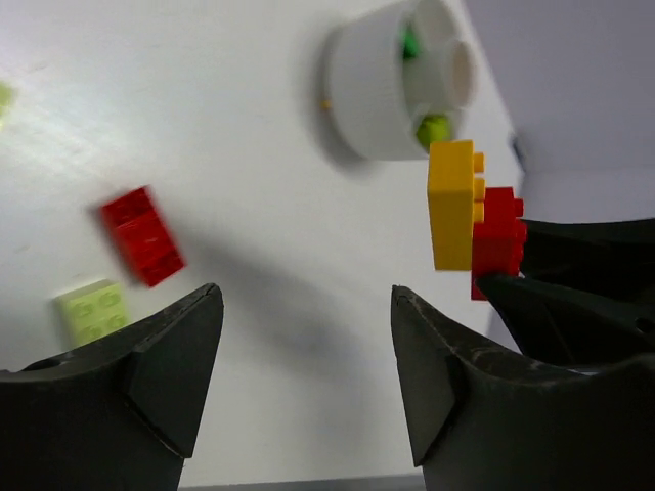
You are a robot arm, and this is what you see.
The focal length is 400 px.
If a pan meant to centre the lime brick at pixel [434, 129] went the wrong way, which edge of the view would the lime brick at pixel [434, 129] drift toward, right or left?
Right.

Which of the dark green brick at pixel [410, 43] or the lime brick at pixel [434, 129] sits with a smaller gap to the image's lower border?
The lime brick.

